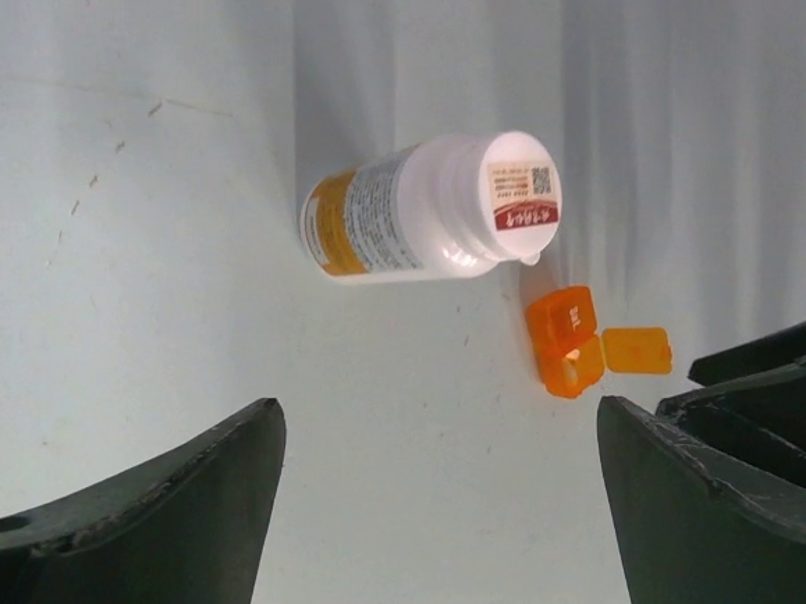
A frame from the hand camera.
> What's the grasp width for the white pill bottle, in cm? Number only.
4.5
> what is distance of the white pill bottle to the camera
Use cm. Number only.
18.6
